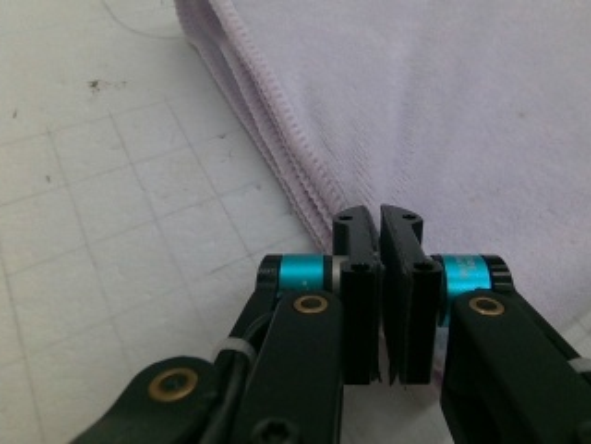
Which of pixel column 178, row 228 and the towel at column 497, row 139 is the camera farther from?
the towel at column 497, row 139

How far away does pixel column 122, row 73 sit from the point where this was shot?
0.160 m

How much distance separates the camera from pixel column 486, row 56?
0.186 m

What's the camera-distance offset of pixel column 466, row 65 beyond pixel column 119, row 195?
0.049 m

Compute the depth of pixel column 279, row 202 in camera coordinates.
0.130 m

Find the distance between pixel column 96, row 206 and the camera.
0.128 m

